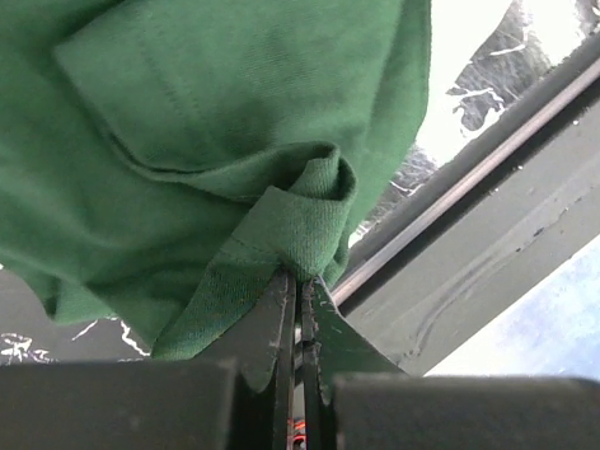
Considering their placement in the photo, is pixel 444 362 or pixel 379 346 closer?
pixel 379 346

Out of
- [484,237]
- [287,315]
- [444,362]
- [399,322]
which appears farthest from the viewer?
[444,362]

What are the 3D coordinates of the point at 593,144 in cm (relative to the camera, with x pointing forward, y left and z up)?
(28.1, -16.9, 4.7)

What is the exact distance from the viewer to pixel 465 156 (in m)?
0.253

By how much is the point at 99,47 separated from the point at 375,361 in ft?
0.366

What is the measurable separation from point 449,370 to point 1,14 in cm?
36.7

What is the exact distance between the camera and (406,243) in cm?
28.0

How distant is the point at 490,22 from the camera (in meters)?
0.207

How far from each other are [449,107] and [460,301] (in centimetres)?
15.5

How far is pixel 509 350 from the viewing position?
0.409m

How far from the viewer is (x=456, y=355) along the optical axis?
37.9cm

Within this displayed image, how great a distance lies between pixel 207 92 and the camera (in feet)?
0.513

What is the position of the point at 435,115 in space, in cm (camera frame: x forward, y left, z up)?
(22.9, -6.3, 5.1)

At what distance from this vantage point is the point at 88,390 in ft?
0.107

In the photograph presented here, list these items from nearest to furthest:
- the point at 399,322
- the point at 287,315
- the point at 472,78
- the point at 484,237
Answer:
the point at 287,315
the point at 472,78
the point at 484,237
the point at 399,322

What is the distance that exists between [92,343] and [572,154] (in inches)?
10.93

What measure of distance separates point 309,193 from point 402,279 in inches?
6.71

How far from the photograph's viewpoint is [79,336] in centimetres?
23.3

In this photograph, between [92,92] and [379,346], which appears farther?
[379,346]

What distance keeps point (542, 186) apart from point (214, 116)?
21.2 cm

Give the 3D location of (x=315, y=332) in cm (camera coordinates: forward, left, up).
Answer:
(9.6, -0.3, -2.1)

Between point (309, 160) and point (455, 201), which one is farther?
point (455, 201)

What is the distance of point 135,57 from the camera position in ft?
0.461
